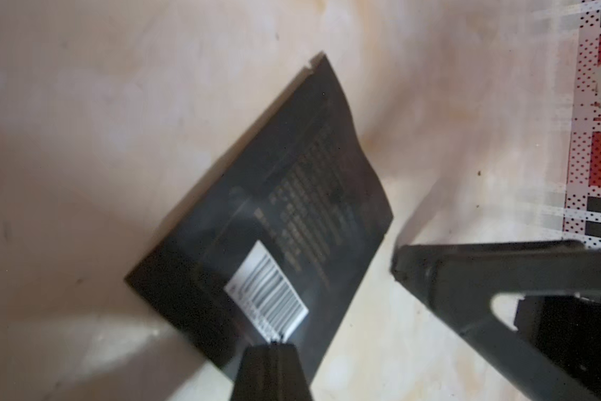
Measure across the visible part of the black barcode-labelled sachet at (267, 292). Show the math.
Actual size ≈ 1.7 cm
Edge pixels: (244, 312), (286, 278)
Apparent size = √((286 - 244)² + (312 - 278)²) = 54 px
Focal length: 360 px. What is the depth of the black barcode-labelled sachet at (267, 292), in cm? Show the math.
Depth = focal length · actual size / apparent size = 360 · 1.7 / 54 = 11.3 cm
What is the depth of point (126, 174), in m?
0.079
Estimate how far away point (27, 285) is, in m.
0.069
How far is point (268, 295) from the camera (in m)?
0.111
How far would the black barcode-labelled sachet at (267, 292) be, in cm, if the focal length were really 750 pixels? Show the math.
Depth = focal length · actual size / apparent size = 750 · 1.7 / 54 = 23.6 cm
